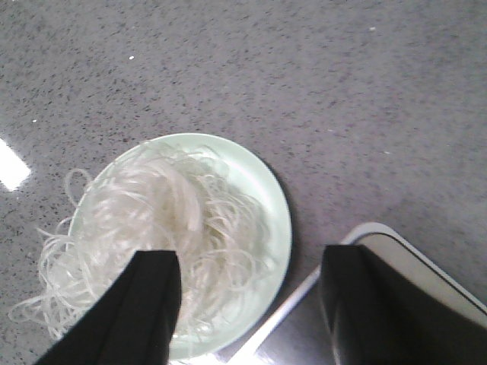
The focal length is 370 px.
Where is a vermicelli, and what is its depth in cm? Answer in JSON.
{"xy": [167, 220], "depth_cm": 27.3}
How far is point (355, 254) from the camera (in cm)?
10.2
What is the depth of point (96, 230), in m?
0.28
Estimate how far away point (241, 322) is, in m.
0.28
